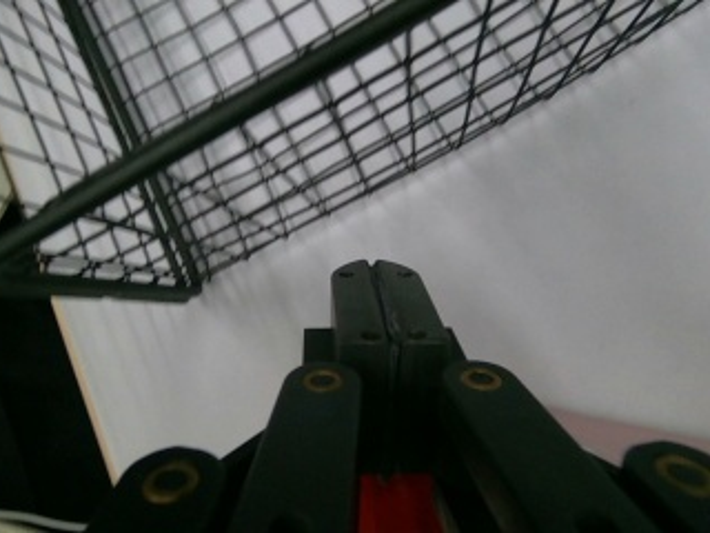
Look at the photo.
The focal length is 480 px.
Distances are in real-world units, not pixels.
The distance of the spot at pixel 506,65 from the spot at pixel 500,116 is about fifteen millimetres.
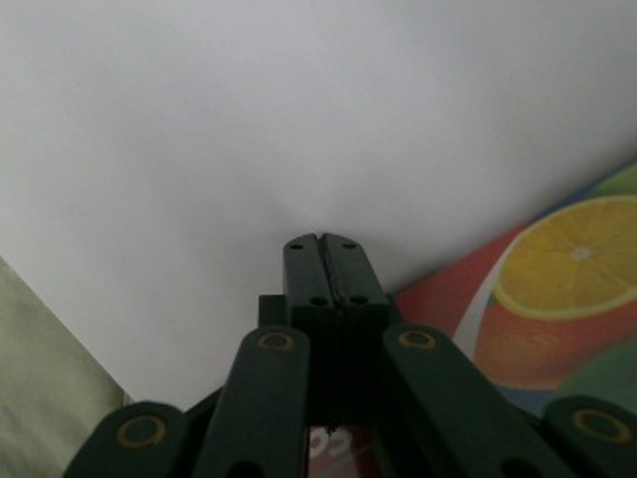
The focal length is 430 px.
The distance of the spot at pixel 269,283 from the spot at pixel 116,208 is about fifty-three millimetres.
